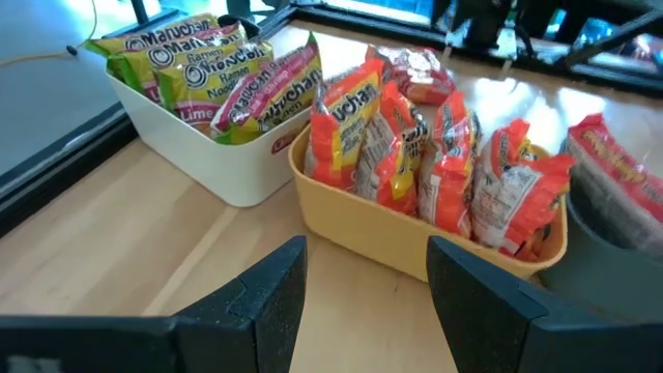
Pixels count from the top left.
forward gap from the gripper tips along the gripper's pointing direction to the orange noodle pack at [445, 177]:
10.2 cm.
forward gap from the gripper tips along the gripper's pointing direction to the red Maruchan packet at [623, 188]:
11.9 cm.
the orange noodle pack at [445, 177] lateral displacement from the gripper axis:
5.9 cm right.
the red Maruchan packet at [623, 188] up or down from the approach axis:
Down.
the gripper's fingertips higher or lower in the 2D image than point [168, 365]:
Higher.
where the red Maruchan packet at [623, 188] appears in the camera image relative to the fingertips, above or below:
Above.
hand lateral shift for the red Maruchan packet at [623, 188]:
18.8 cm right.
